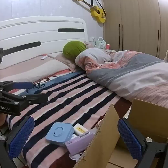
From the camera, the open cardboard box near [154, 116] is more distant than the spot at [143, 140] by 11 cm.
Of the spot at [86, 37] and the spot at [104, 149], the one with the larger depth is the spot at [86, 37].
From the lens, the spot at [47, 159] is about 22 cm away.
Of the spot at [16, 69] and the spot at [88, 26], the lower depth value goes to the spot at [16, 69].
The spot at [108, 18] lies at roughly 186 cm from the camera.
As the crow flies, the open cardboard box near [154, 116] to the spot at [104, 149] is 13 cm.
